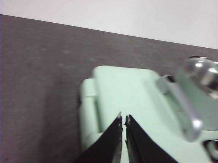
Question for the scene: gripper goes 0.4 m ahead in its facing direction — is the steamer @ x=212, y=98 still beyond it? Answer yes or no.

No.

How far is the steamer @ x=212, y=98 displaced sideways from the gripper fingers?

Right: 16.5 cm.

